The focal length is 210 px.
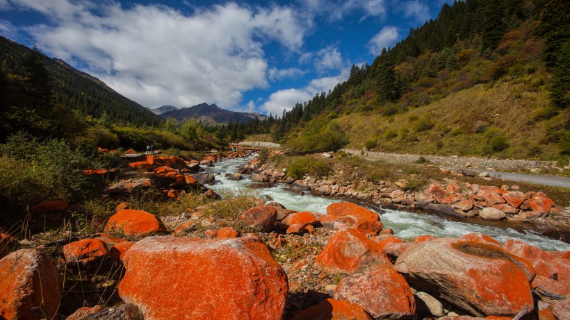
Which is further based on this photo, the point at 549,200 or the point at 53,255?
the point at 549,200

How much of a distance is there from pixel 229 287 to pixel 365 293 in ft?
6.69

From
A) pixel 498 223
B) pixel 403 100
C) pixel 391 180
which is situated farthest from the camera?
pixel 403 100

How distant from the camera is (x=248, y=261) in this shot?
7.68 ft

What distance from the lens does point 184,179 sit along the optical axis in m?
11.9

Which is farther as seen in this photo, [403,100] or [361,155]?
[403,100]

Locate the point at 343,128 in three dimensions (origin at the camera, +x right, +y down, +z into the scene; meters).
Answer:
(14.35, -7.64, 50.34)

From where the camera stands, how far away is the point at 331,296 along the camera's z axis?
3.53m

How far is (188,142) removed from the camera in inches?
1850

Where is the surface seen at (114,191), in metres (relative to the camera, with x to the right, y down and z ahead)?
(-7.06, 1.32, 8.53)

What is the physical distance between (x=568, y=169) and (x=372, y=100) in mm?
42408

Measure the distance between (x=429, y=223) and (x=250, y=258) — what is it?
1054 cm

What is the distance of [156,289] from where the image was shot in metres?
2.33

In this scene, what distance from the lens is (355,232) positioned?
468 cm

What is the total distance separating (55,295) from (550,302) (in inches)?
269

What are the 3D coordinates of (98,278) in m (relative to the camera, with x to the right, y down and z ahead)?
(-2.88, 1.82, 3.18)

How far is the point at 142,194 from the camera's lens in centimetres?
884

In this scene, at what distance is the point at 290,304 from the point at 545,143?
26672 mm

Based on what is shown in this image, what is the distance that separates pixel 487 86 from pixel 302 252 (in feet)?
123

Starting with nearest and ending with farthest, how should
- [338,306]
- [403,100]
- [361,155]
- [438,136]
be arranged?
1. [338,306]
2. [438,136]
3. [361,155]
4. [403,100]

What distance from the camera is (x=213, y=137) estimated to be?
6788 centimetres

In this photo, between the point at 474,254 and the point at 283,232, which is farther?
the point at 283,232
